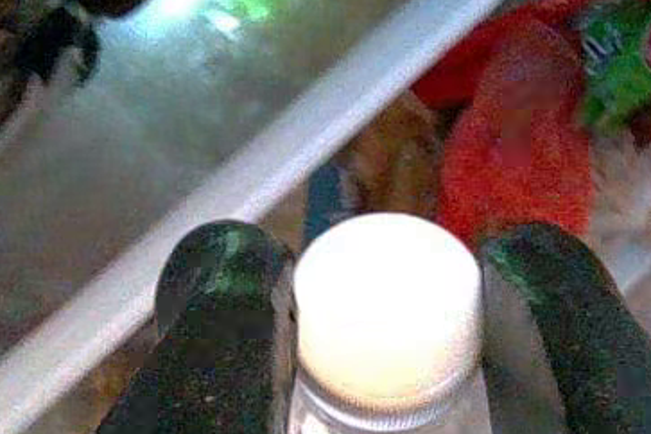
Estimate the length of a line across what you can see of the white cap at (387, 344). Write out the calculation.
True span ≈ 2.7 cm
Endpoints: (387, 214), (387, 415)
Apparent span = 415 - 214 = 201 px
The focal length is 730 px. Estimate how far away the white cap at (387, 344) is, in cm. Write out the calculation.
Depth = focal length · true span / apparent span = 730 · 2.7 / 201 = 9.8 cm
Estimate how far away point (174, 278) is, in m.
0.091
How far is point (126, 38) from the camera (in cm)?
46.6
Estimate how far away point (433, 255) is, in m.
0.098
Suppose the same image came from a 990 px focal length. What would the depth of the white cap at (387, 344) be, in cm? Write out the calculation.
Depth = focal length · true span / apparent span = 990 · 2.7 / 201 = 13.3 cm
